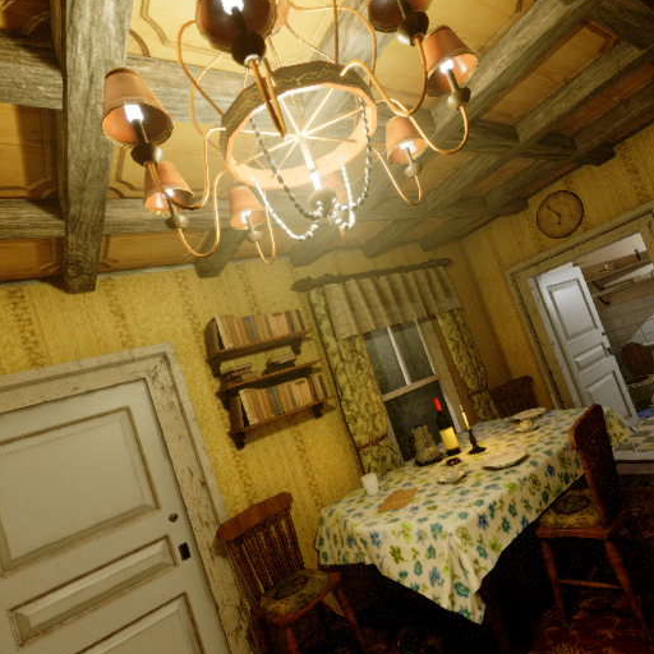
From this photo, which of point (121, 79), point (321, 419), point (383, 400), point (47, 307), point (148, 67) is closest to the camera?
point (121, 79)

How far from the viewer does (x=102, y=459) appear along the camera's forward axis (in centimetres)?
254

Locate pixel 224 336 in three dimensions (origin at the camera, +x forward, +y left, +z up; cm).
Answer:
(288, 71, -8)

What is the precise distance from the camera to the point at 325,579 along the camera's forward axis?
2.41 meters

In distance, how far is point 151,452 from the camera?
268 cm

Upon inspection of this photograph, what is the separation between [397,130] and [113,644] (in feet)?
9.90

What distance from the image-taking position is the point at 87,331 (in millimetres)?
2681

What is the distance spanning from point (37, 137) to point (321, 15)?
112cm

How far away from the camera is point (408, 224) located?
3.60m

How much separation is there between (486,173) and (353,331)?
5.09 feet

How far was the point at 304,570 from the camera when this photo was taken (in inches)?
103

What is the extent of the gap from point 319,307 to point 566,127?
226 cm

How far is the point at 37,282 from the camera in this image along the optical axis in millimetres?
2632

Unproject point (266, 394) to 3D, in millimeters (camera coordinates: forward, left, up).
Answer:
(2900, 424, -488)

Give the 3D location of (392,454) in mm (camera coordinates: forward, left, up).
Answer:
(3378, -564, -1089)

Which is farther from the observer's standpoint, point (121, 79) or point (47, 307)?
point (47, 307)

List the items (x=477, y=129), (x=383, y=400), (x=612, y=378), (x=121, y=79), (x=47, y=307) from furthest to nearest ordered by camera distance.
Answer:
(x=612, y=378), (x=383, y=400), (x=47, y=307), (x=477, y=129), (x=121, y=79)

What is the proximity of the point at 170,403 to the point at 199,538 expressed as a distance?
2.97 ft

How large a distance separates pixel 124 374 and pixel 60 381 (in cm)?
34

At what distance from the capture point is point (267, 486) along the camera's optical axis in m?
2.94

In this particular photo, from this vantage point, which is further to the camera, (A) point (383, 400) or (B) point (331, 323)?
(A) point (383, 400)

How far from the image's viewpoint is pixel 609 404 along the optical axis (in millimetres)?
4561

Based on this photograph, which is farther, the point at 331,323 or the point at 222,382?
the point at 331,323
